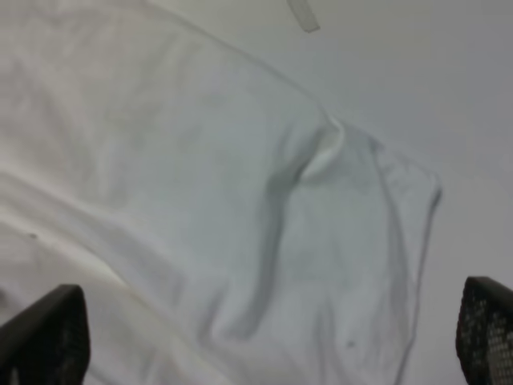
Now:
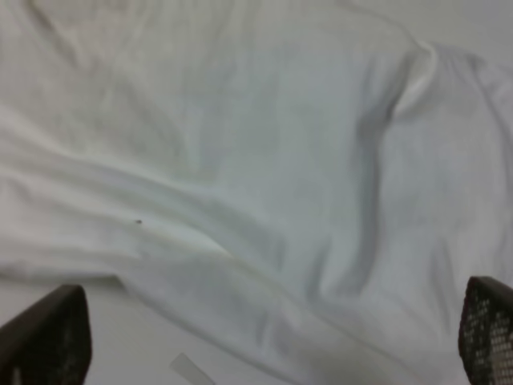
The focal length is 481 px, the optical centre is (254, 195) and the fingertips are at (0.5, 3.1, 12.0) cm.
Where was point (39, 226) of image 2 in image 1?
out of view
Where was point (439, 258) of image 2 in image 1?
[324, 315]
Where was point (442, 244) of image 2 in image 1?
[328, 302]
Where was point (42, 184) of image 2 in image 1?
out of view
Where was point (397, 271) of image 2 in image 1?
[285, 322]
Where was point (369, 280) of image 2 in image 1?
[259, 327]
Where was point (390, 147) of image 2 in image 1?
[294, 207]
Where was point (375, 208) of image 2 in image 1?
[273, 260]
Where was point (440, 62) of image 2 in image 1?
[346, 140]
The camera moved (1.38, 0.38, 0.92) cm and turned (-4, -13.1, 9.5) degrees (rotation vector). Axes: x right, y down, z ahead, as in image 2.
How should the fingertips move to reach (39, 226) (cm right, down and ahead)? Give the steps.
Match in image 1: out of view, so can't triangulate
Estimated depth: about 28.9 cm
Right of the camera = (x - centre x) * depth / focal length = (39 - 254) * 28.9 / 481 = -12.9 cm
Down from the camera = (y - centre y) * depth / focal length = (226 - 195) * 28.9 / 481 = 1.9 cm
Offset = (right, down, depth) - fingertips = (-12.9, 1.9, 28.9) - (0.5, 3.1, 12.0) = (-13.4, -1.2, 16.9) cm
Would the fingertips close on that exact spot? no
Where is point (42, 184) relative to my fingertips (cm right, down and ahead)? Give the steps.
Match in image 1: out of view, so can't triangulate
Estimated depth: about 28.3 cm
Right of the camera = (x - centre x) * depth / focal length = (42 - 254) * 28.3 / 481 = -12.5 cm
Down from the camera = (y - centre y) * depth / focal length = (184 - 195) * 28.3 / 481 = -0.6 cm
Offset = (right, down, depth) - fingertips = (-12.5, -0.6, 28.3) - (0.5, 3.1, 12.0) = (-13.0, -3.7, 16.3) cm
Would the fingertips close on that exact spot? no
